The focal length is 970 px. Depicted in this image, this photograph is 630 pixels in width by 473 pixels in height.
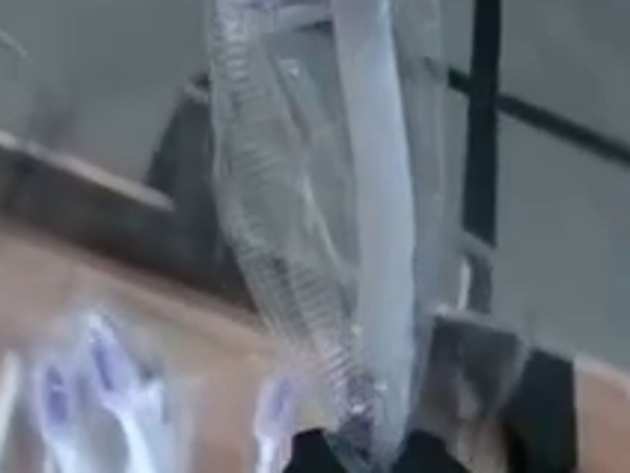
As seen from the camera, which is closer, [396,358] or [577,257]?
[396,358]

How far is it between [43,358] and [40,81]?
0.465 feet

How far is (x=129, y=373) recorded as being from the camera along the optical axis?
12.94 inches

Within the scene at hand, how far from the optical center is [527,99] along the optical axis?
7.168 ft

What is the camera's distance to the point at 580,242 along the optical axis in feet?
6.429

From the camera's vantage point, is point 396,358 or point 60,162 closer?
point 396,358

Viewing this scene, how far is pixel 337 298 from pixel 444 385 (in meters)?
0.323

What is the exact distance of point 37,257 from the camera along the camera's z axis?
0.383 metres

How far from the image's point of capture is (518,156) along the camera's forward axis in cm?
205.0

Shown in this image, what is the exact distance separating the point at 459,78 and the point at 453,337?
1.761 m

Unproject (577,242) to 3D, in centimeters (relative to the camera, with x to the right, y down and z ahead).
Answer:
(52.5, 1.4, 195.5)

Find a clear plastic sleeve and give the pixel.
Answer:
(325, 99)

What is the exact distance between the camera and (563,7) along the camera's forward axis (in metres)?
2.490

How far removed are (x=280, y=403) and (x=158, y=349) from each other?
0.174ft

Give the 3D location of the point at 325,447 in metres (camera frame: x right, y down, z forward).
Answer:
(0.001, 0.022, 0.099)

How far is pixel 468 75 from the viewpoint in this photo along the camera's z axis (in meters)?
2.142

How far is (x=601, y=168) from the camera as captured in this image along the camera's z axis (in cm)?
214.4
